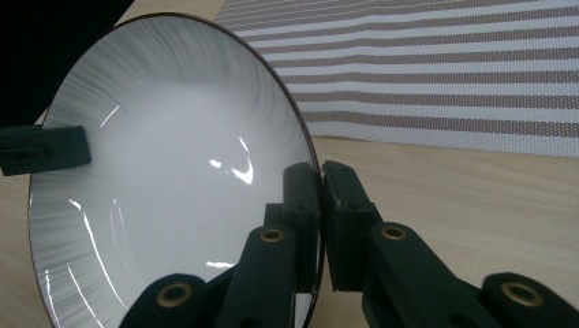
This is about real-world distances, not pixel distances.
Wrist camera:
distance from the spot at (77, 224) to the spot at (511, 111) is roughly 0.301 meters
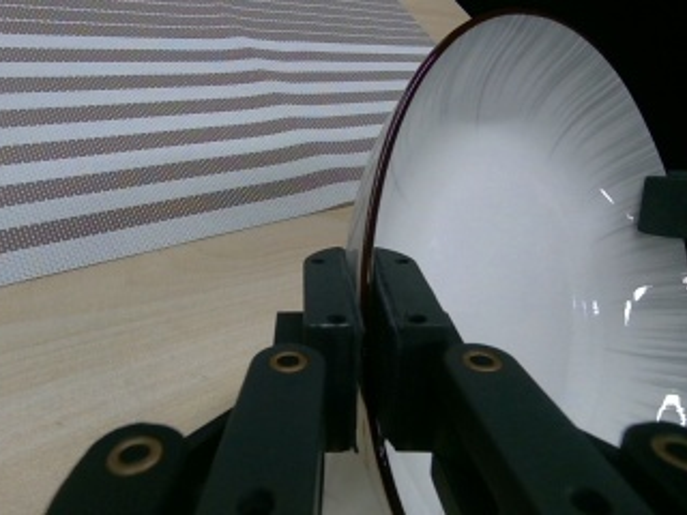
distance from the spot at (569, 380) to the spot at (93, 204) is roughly 0.220 meters
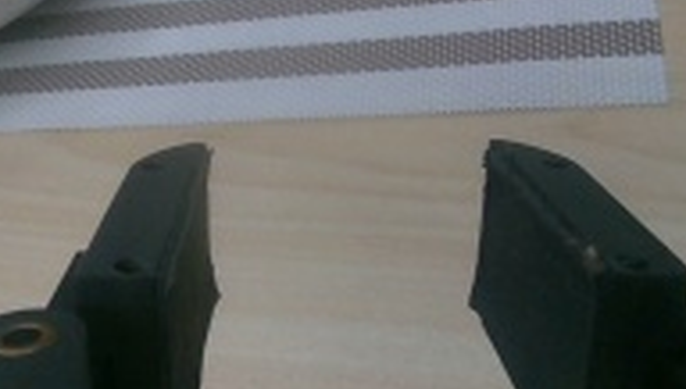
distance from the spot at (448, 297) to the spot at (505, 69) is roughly 0.065 meters
